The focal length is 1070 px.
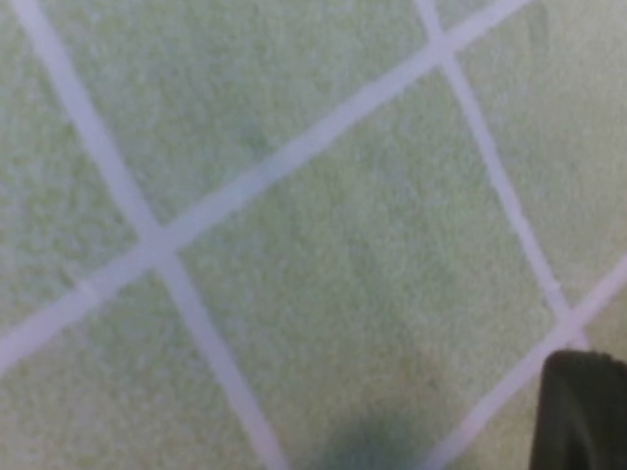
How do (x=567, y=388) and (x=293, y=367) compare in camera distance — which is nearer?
(x=567, y=388)

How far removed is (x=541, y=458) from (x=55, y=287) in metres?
0.08

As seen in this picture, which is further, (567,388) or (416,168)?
(416,168)

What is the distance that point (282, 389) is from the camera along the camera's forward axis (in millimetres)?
184

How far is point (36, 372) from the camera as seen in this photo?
157 millimetres

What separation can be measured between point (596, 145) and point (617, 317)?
0.124 ft

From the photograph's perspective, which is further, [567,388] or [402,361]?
[402,361]

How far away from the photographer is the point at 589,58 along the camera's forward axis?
24.0 centimetres

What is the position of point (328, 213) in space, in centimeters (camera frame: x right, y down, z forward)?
(0.3, -0.4, 19.3)

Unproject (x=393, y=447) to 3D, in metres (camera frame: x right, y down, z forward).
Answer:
(0.014, 0.039, 0.198)

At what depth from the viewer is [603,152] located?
0.789 feet

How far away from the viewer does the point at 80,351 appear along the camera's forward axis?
0.16 metres

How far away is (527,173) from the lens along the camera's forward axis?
225 millimetres

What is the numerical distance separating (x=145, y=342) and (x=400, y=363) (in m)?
0.05

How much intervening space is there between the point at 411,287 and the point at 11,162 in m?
0.08

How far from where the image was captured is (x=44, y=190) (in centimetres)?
16.0

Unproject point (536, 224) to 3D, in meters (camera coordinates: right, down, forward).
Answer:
(0.046, -0.002, 0.226)

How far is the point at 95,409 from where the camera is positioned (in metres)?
0.16

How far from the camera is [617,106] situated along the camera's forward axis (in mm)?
245

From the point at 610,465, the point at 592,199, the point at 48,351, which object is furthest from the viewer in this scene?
the point at 592,199

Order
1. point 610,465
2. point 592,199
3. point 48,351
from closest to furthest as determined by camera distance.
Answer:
point 610,465, point 48,351, point 592,199

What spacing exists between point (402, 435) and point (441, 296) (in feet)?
0.09

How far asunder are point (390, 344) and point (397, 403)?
0.01 m
